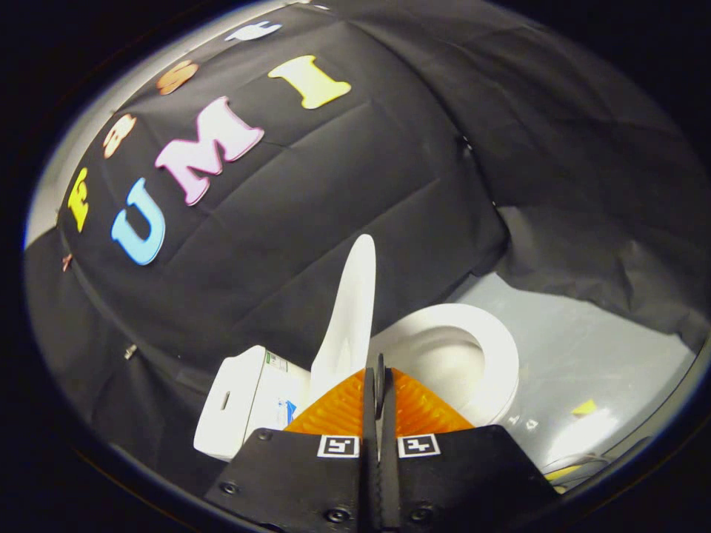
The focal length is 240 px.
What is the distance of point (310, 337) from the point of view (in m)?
0.846

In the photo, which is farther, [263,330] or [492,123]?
[263,330]

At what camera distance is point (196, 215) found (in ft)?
2.102

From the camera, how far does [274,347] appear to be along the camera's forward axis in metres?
0.854

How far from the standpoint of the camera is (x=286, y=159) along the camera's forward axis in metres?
0.604

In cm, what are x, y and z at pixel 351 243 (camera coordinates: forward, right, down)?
(72.1, -1.3, -7.7)

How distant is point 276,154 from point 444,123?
50.9 cm

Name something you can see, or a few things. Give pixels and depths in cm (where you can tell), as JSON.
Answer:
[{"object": "white tank", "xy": [249, 400], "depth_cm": 33.2}, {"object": "white seat ring", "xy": [492, 354]}, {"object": "small yellow scrap", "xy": [583, 408]}, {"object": "toilet lid", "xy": [350, 314]}, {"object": "bowl", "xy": [444, 363]}]

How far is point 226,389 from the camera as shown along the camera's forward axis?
40.2 cm

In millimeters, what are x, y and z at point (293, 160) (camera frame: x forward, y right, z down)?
(607, -180, -341)

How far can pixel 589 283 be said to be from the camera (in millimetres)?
465

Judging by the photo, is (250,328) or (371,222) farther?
(250,328)

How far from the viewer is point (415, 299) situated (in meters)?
0.829

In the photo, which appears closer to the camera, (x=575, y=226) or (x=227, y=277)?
(x=575, y=226)

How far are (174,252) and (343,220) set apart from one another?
2.011 feet

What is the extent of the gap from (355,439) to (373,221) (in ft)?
2.217

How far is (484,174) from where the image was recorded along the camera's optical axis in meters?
0.685

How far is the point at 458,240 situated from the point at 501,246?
0.258m
